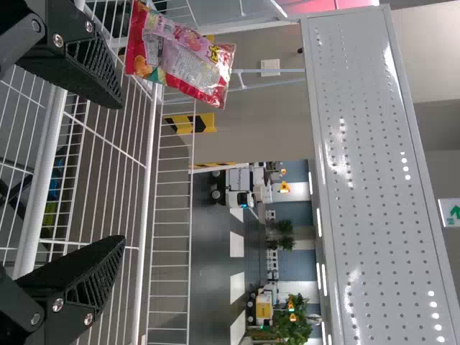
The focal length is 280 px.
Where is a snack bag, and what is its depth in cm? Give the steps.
Pixel: (167, 53)
Endpoints: (129, 36), (230, 73)
Apparent size = √((230 − 129)² + (73 − 36)²) = 108 px
Real size ≈ 21.5 cm
Distance from the camera = focal length × real size / apparent size = 280 × 21.5 / 108 = 55.7 cm
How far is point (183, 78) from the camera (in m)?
0.567
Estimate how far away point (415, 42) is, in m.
1.649
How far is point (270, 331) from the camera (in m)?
7.323
